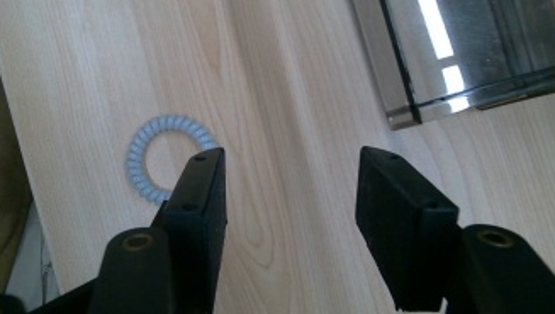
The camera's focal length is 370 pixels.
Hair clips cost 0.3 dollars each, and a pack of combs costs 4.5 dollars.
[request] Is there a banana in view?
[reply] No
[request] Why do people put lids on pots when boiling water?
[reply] A lid keeps the heat in, so the water boils sooner.
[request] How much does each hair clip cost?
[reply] 0.3 dollars
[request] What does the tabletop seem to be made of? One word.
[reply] Wood
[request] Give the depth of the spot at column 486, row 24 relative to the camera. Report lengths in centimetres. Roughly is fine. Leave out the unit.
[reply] 23
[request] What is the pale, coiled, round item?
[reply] A coil hair tie
